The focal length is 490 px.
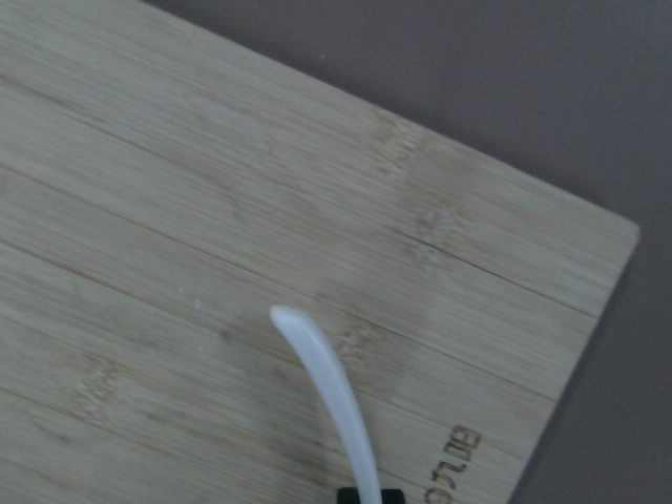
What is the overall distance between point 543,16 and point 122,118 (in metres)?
0.143

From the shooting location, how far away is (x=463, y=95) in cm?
16.7

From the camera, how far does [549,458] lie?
0.578ft

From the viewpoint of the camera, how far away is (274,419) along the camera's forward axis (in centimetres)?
16.1

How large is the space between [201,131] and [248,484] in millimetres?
117

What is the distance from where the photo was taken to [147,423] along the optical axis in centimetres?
16.1

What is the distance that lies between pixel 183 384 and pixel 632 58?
0.616ft

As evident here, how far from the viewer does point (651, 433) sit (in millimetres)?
176

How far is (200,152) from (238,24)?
0.047 m

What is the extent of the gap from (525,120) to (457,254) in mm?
54

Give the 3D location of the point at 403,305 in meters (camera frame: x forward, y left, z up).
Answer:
(0.160, -0.022, -0.016)

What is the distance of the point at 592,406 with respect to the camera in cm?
17.5

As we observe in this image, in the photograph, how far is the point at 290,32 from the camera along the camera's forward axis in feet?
0.538

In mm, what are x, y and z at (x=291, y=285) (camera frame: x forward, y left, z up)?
(158, 15, -10)

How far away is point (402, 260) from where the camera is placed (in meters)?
0.159

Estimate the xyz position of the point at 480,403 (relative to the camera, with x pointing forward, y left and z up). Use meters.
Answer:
(0.163, -0.048, -0.050)

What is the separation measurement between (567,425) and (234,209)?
140mm

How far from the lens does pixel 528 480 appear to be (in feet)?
0.580
